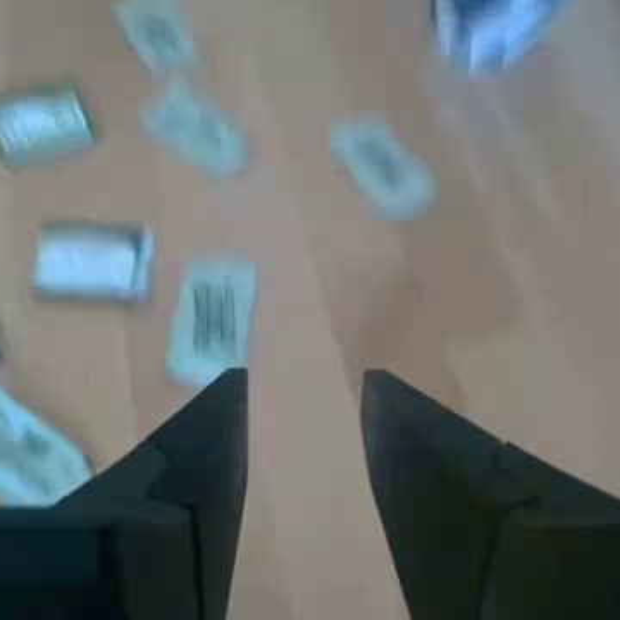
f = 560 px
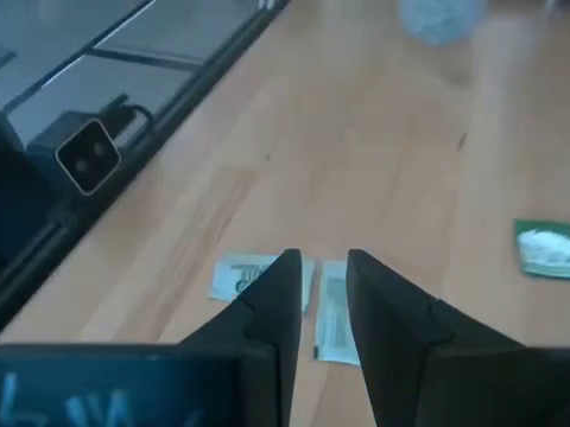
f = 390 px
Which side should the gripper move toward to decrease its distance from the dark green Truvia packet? Right.
